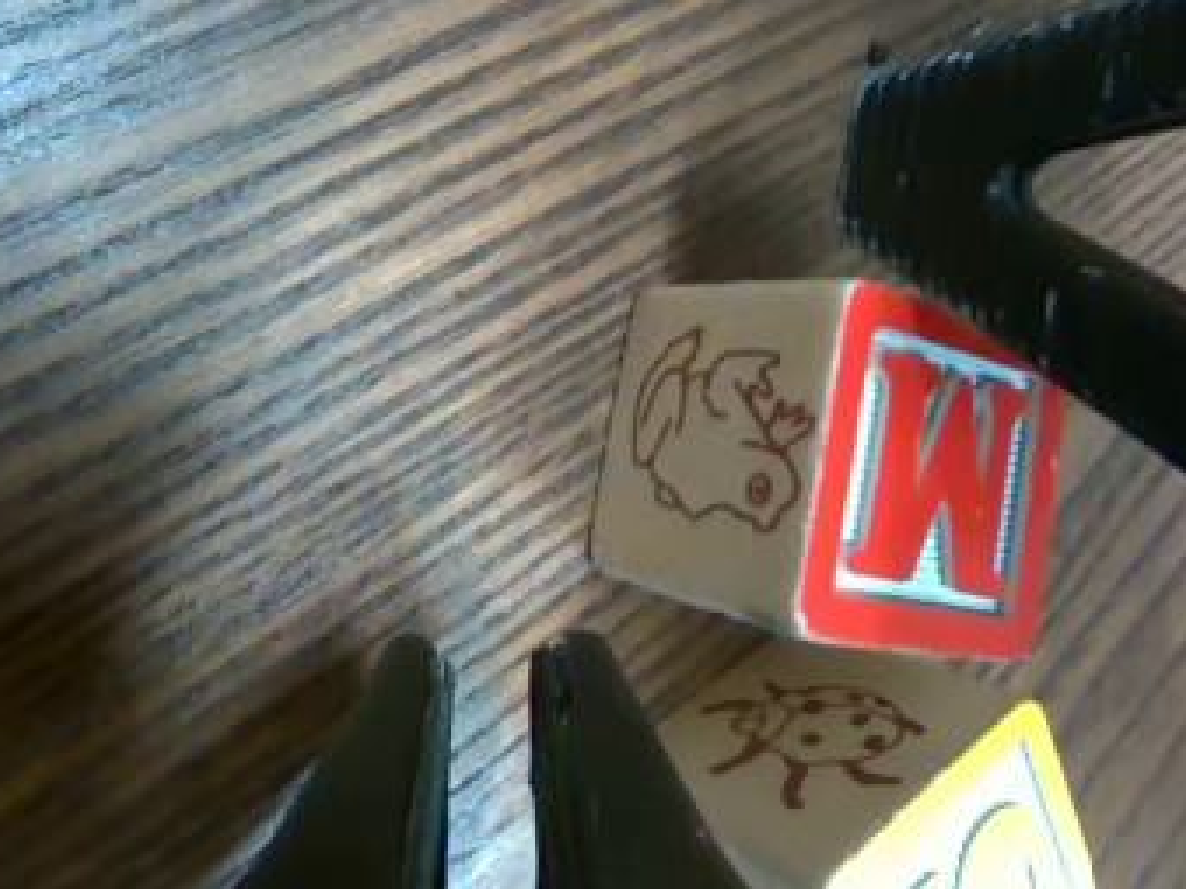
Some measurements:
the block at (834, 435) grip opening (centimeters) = 3.0
